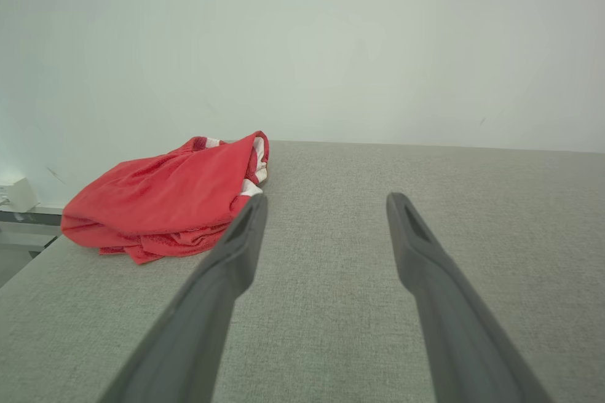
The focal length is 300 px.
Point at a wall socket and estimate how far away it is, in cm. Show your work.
Location: (12, 193)
Edges: (3, 176), (22, 212)
Size in the image = √((22 − 3)² + (212 − 176)²) = 41 px
True size ≈ 10.5 cm
Depth = focal length × true size / size in the image = 300 × 10.5 / 41 = 76.8 cm
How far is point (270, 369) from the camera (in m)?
0.185
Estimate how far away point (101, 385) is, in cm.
17.6
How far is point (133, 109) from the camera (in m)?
0.642
